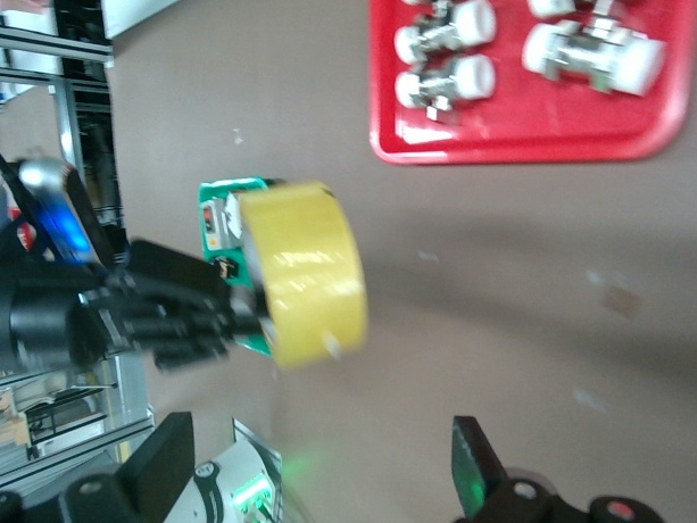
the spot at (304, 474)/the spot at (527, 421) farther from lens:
The spot at (304, 474).
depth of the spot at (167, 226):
1152 mm.
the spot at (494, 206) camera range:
492 mm.
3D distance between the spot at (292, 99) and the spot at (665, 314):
586 mm.
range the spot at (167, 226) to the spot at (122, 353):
911 mm.
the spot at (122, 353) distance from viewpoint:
309 mm.
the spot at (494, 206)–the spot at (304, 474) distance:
662 mm.
